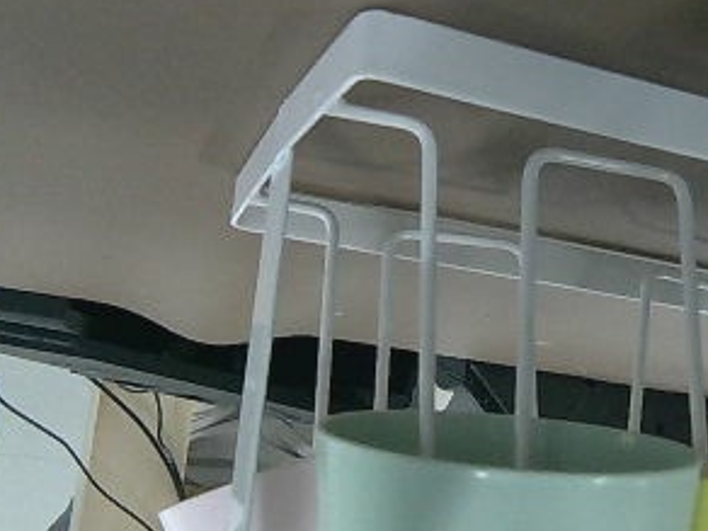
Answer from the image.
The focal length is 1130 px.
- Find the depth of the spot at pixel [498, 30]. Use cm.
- 22.7cm
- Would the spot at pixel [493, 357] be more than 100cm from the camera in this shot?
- nope
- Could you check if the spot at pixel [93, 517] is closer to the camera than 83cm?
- nope
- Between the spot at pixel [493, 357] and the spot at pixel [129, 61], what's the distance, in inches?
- 15.4in
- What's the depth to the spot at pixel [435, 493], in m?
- 0.187m
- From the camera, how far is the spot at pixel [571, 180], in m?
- 0.312m
